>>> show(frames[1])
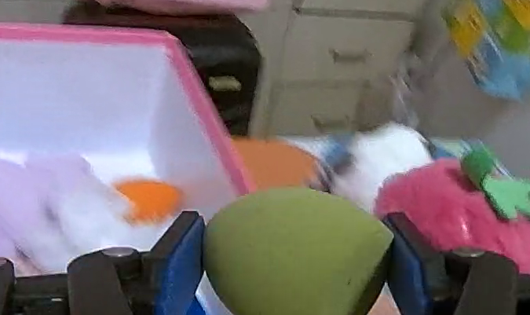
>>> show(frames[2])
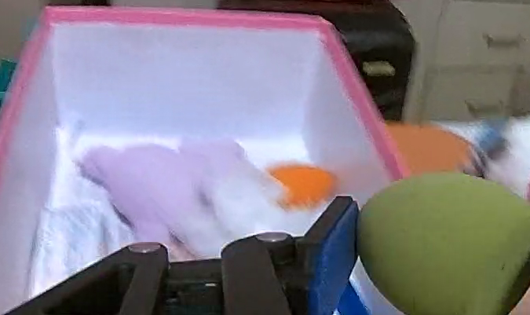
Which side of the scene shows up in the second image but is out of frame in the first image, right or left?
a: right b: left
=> b: left
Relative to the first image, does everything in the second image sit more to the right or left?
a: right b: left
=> a: right
